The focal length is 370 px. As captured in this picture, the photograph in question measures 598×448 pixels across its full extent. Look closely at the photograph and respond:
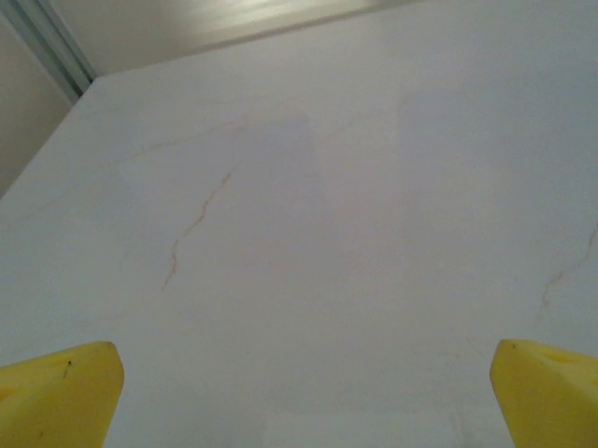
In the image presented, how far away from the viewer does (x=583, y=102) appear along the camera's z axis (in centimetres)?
21.9

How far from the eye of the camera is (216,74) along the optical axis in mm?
368

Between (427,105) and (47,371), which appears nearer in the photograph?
(47,371)

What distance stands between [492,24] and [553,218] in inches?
8.55

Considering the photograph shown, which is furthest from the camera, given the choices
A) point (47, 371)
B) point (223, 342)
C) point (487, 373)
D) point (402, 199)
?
point (402, 199)

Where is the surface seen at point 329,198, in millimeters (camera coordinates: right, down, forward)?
(17, -15, 215)

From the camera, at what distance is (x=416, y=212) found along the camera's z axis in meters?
0.19

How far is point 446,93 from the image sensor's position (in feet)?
0.84

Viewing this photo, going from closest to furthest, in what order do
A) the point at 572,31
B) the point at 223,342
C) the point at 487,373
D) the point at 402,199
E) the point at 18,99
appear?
the point at 487,373 → the point at 223,342 → the point at 402,199 → the point at 572,31 → the point at 18,99

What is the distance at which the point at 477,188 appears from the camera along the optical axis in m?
0.20

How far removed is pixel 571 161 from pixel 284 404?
7.42 inches

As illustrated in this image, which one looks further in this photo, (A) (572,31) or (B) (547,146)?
(A) (572,31)

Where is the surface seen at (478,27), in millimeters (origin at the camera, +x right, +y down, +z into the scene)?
(152, -166, 308)

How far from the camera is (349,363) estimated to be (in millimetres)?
150

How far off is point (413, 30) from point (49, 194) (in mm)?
342

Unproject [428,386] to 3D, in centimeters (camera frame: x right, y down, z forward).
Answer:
(4.9, 6.2, 13.7)

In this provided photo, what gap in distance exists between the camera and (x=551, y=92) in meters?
0.23

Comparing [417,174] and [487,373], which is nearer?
[487,373]

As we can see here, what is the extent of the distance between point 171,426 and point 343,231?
119 millimetres

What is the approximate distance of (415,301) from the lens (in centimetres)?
16.1

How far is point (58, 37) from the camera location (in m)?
0.43

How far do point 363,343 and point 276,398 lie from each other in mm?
42

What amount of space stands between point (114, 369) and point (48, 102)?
18.09 inches
